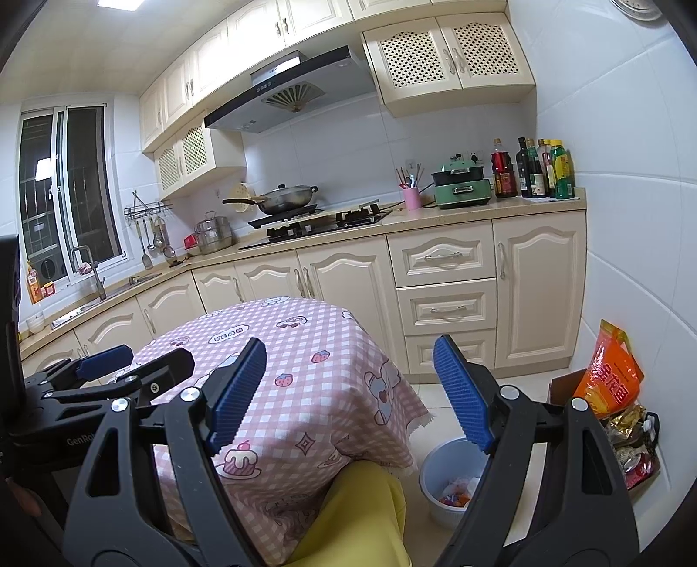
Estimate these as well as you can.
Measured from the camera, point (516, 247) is 854 mm away.
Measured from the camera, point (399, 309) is 1091 mm away.
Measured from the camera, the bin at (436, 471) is 571 mm away.
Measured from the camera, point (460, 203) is 988 mm away.
